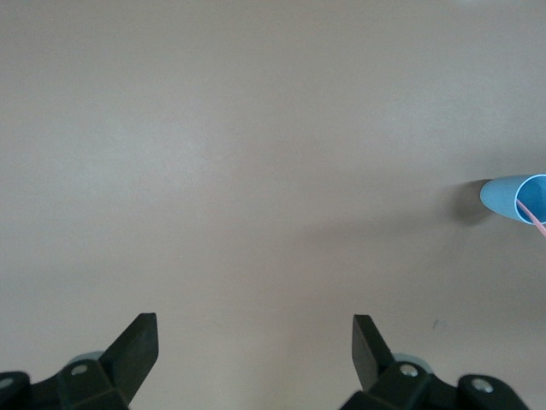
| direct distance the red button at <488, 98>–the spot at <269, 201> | red button not visible |
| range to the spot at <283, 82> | 57cm |
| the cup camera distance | 50cm |
